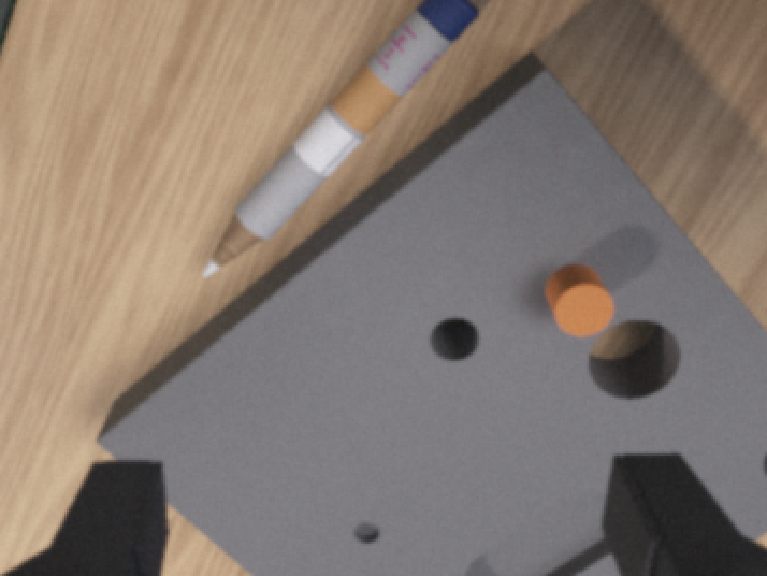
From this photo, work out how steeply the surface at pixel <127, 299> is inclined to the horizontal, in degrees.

0

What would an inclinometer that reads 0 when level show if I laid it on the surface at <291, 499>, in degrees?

0

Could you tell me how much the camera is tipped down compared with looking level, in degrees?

64

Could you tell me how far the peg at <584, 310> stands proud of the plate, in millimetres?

14

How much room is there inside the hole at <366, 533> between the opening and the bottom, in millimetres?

4

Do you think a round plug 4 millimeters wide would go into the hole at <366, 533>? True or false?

true

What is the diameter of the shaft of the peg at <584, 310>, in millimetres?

16

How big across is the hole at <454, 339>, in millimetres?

15

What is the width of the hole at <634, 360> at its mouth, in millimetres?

28

